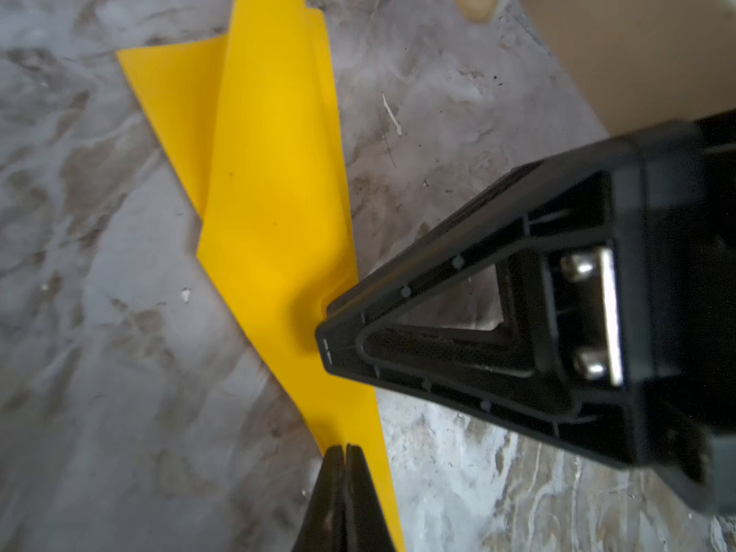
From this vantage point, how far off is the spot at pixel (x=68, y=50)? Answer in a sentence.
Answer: I'd say 0.095 metres.
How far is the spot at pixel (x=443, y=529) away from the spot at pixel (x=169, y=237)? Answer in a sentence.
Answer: I get 0.142 metres.
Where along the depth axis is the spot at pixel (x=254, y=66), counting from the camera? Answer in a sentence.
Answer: The spot at pixel (x=254, y=66) sits about 0.110 metres away.
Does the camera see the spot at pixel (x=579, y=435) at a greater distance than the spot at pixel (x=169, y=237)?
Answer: no
